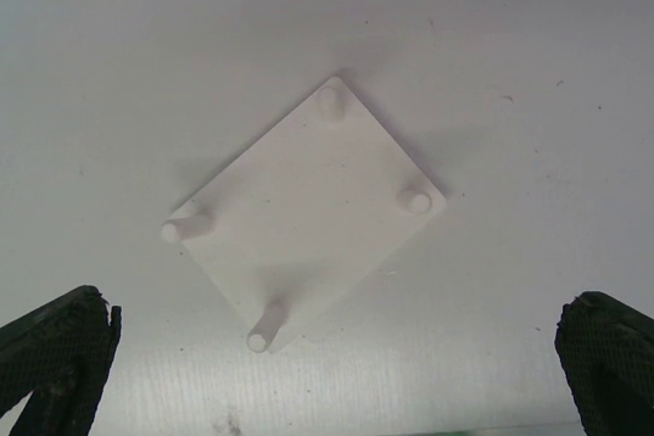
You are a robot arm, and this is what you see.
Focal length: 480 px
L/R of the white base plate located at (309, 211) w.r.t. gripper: left
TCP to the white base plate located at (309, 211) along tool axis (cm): 20.6
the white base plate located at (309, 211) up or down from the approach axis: down
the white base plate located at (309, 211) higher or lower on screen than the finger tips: higher
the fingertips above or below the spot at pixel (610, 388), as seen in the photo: above
